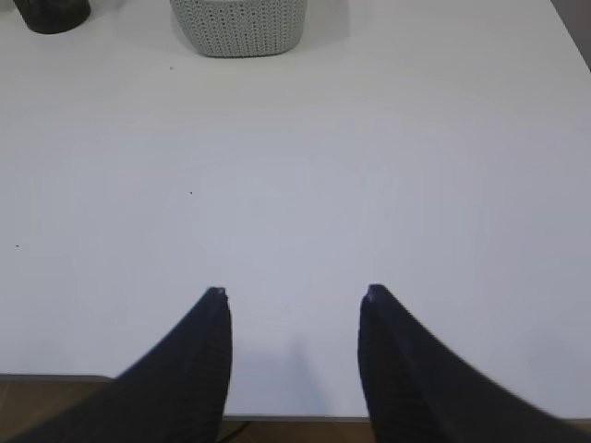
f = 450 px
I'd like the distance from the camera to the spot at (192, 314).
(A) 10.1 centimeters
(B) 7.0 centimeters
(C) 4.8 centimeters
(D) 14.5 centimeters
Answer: (A)
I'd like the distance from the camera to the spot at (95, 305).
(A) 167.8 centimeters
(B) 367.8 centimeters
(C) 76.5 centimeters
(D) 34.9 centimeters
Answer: (D)
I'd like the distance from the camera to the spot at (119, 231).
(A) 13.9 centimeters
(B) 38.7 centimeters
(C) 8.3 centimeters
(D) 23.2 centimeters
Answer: (B)
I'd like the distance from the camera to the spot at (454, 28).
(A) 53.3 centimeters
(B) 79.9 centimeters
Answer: (A)
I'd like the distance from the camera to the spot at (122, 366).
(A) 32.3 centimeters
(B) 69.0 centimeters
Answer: (A)
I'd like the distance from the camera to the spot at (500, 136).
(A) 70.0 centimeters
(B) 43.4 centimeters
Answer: (B)
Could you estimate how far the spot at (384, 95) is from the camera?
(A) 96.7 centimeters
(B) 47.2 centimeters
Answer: (B)
